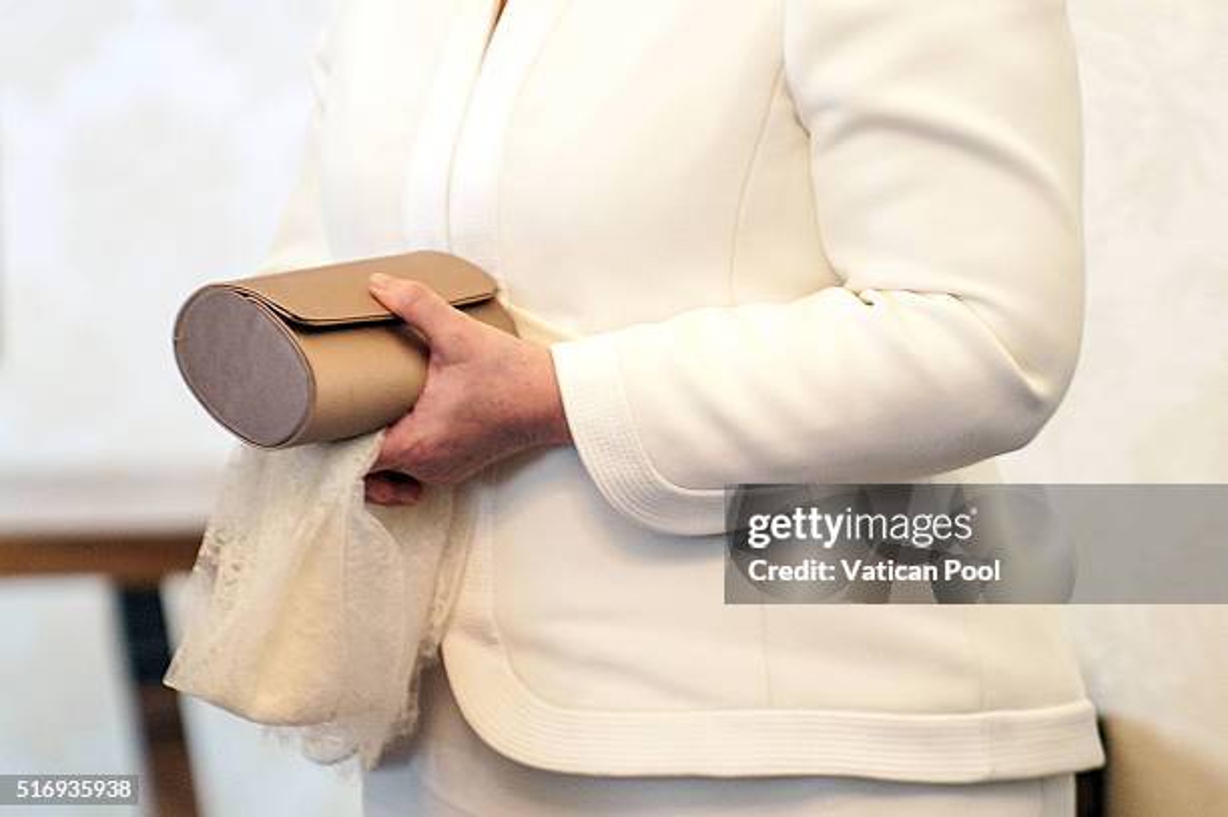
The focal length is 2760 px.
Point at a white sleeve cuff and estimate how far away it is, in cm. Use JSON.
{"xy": [625, 444], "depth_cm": 142.8}
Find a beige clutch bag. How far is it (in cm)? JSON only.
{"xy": [316, 346], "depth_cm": 140.4}
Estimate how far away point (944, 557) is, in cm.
148.0
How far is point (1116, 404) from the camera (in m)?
2.06
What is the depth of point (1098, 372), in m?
2.07
